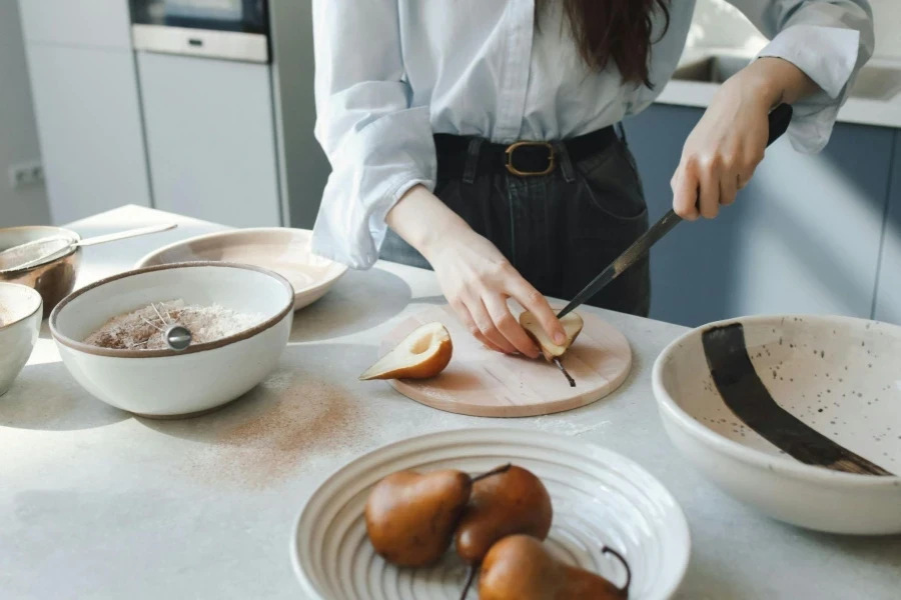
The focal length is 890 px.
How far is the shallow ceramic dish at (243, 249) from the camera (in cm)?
114.2
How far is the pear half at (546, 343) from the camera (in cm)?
89.2
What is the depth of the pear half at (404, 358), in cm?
84.4
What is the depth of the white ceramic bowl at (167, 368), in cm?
77.7
